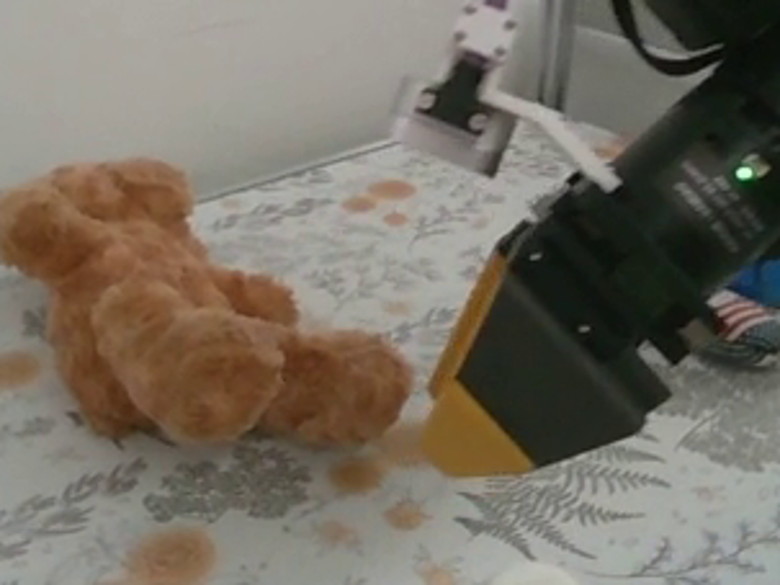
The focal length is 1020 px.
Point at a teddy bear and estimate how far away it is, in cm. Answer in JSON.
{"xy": [178, 344], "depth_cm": 47.0}
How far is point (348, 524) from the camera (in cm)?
50.7
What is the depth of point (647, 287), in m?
0.30
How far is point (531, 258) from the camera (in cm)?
30.9
